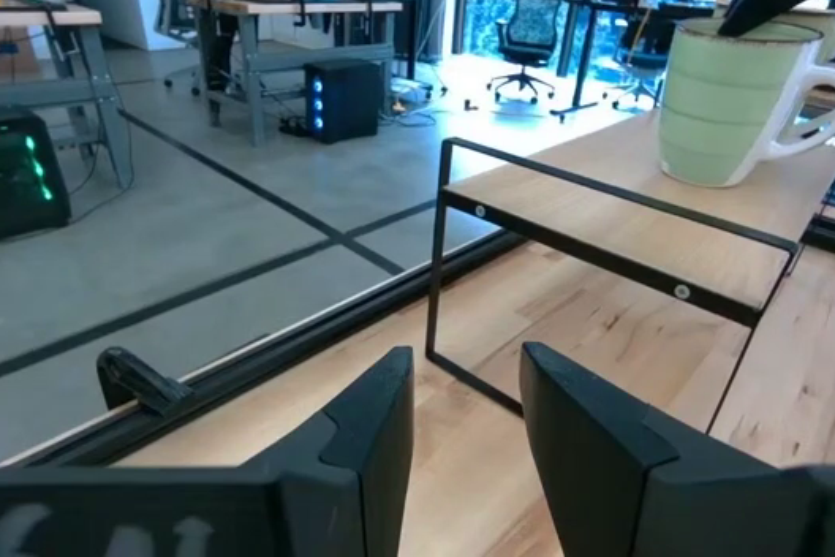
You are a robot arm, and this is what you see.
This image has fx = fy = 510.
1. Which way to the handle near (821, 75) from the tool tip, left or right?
right
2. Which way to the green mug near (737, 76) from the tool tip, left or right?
right
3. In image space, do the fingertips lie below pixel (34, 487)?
no
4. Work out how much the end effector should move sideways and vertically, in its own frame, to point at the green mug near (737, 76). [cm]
right 19.7 and up 6.5
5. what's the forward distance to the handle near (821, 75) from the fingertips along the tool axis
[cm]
27.8
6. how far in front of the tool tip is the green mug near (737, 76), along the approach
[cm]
25.8
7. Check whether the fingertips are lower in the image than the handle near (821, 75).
yes
